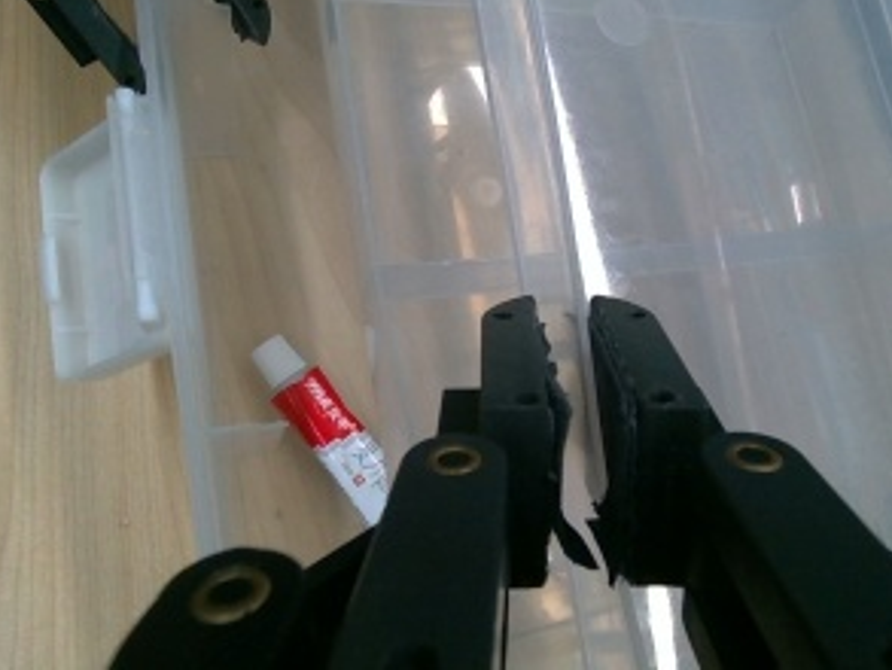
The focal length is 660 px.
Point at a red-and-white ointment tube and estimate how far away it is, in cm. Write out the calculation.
Pixel: (309, 403)
Opposite edges: (304, 444), (347, 410)
Size in pixels = √((347 - 304)² + (444 - 410)²) = 55 px
Real size ≈ 1.9 cm
Depth = focal length · real size / size in pixels = 660 · 1.9 / 55 = 22.8 cm
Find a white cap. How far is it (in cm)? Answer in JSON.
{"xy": [278, 357], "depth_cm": 23.9}
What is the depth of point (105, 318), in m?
0.183
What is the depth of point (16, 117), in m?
0.248
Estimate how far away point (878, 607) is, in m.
0.048
